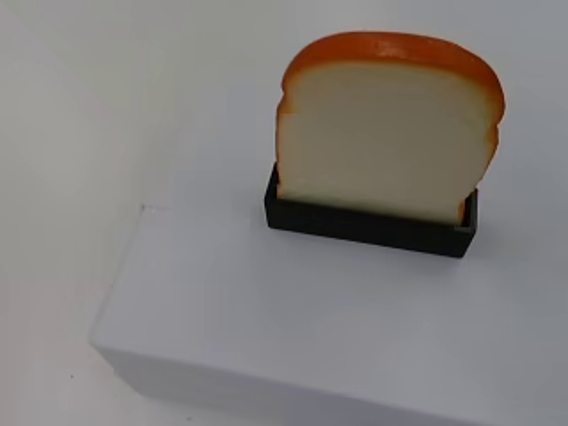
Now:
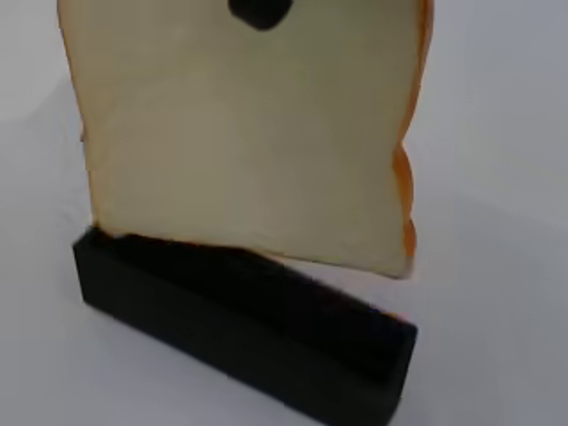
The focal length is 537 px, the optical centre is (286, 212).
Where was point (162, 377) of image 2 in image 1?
[328, 259]
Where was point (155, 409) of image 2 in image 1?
[331, 276]
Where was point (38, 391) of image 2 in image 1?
[258, 283]
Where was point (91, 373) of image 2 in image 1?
[284, 267]
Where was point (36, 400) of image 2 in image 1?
[259, 288]
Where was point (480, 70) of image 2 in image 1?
[457, 13]
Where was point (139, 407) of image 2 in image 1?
[322, 277]
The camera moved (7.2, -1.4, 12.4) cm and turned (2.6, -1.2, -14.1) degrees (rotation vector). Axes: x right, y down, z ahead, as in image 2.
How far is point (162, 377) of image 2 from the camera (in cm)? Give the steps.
Match in image 1: (328, 259)
Lens distortion: small
Without the rotation = (328, 259) rotated by (-2.6, 1.2, 14.1) degrees = (324, 294)
Disparity in x = 324 - 162 = 162 px
Pixels from centre = 324 - 286 = 38 px
Depth = (focal length · move right - pixels from centre · move ahead) / disparity = (537 · 7.2 - 38 · 12.4) / 162 = (3866.4 - 471.2) / 162 = 3395.2 / 162 = 21.0 cm
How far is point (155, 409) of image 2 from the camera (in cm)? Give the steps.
Match in image 1: (331, 276)
Lens distortion: small
Without the rotation = (331, 276) rotated by (-2.6, 1.2, 14.1) degrees = (322, 311)
Disparity in x = 322 - 155 = 167 px
Pixels from centre = 322 - 286 = 36 px
Depth = (focal length · move right - pixels from centre · move ahead) / disparity = (537 · 7.2 - 36 · 12.4) / 167 = (3866.4 - 446.4) / 167 = 3420 / 167 = 20.5 cm
